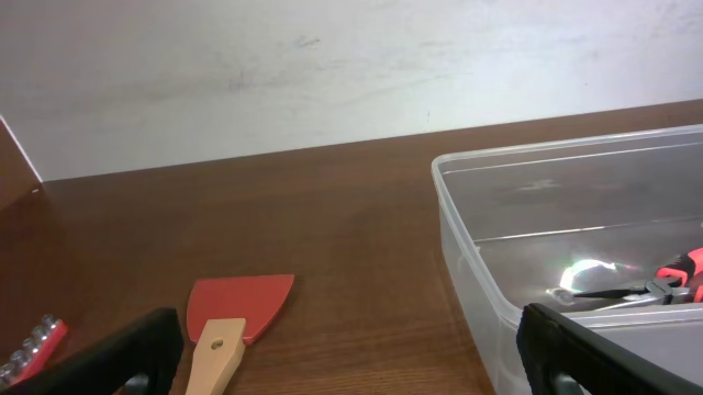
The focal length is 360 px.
- If this image were spun half a turn, would the gripper appear right of the screwed cream handle?
- no
- If one arm comes in from the left edge of the photo and another from the right, which arm is nearer to the container located at 572,213, left or right?
- right
- The screwed cream handle never gets reached by a sideways scan starting at the image centre if the scan goes which way, right or left?
- right
